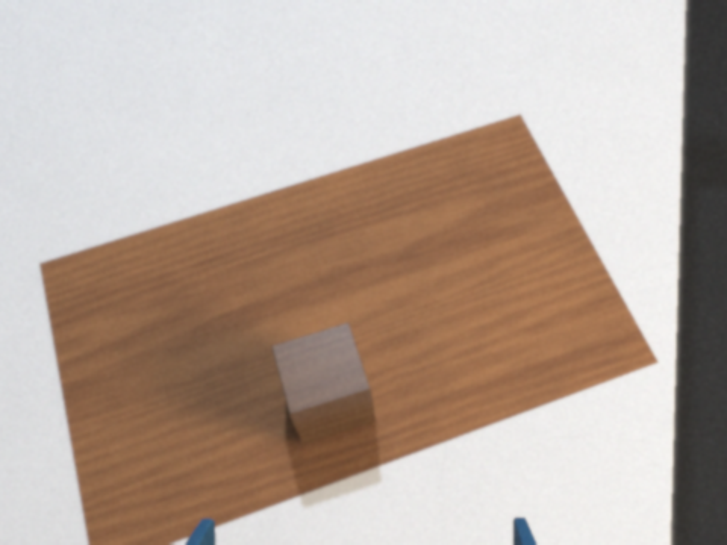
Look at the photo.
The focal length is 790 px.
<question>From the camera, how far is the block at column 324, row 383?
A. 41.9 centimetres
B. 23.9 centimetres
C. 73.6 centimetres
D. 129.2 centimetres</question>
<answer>A</answer>
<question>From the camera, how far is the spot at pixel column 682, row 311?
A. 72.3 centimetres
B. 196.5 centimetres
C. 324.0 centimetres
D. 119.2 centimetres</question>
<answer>D</answer>
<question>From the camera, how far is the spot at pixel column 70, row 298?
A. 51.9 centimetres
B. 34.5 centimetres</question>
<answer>A</answer>
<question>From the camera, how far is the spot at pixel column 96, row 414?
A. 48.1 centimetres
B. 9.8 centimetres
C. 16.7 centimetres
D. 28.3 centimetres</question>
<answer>A</answer>
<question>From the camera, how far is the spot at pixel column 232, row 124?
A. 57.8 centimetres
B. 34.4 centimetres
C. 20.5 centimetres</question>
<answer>A</answer>
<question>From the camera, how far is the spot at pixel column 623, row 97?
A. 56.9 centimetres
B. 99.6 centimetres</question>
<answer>A</answer>
